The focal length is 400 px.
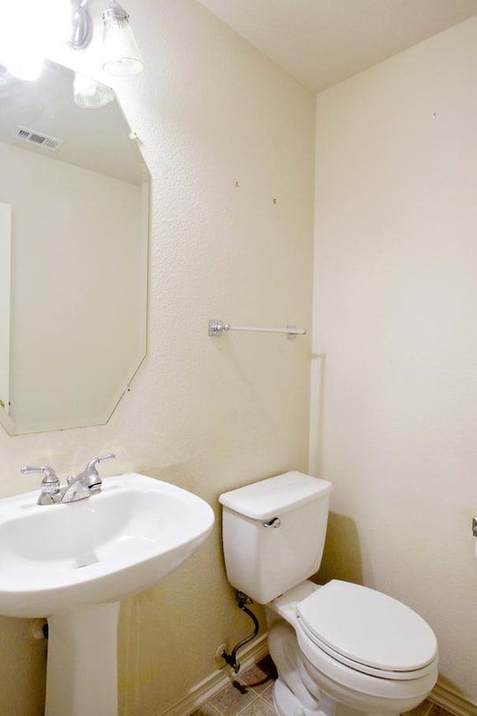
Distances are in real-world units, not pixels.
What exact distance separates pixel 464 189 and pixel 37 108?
142 cm

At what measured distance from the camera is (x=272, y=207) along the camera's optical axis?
1.68 meters

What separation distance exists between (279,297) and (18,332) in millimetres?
1055

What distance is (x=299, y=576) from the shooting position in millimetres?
1529

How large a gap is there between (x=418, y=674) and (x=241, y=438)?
85 centimetres

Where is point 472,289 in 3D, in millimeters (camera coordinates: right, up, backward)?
(832, 246, -1463)

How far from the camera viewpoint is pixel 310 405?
1928 mm

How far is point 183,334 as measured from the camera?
136 centimetres

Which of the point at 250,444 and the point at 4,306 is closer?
the point at 4,306

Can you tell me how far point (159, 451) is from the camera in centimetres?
130

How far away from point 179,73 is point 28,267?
33.5 inches

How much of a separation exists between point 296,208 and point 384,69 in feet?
2.12

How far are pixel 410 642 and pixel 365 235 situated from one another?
1448 millimetres

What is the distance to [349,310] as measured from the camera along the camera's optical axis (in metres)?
1.79

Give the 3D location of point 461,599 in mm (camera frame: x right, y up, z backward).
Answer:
(792, -859, -1490)

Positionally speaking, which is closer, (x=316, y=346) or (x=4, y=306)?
(x=4, y=306)

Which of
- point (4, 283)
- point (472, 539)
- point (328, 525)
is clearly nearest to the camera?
point (4, 283)

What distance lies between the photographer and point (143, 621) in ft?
4.12

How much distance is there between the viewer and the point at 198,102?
4.52 feet

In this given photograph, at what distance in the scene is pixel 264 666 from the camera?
64.5 inches

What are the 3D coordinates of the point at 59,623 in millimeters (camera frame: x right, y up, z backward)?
(-397, -587, -884)

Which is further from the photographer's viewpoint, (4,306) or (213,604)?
(213,604)

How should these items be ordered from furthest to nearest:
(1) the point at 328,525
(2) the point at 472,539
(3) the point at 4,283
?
(1) the point at 328,525
(2) the point at 472,539
(3) the point at 4,283
